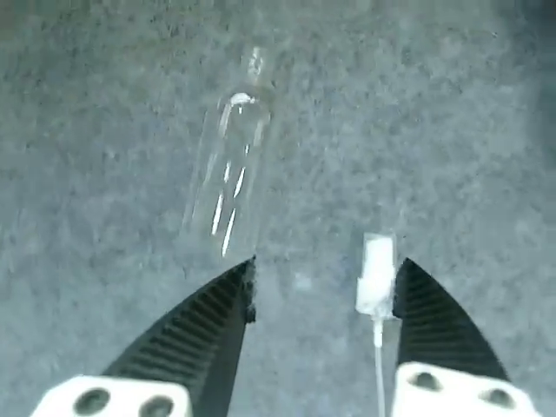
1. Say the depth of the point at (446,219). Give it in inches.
About 8.1 inches
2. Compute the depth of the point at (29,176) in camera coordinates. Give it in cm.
About 25.9 centimetres
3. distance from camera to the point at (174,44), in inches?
About 9.0 inches
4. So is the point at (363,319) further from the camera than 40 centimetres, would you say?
Nope
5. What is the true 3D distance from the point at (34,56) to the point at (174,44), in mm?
About 97 millimetres
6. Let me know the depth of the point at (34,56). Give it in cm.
About 24.9 centimetres
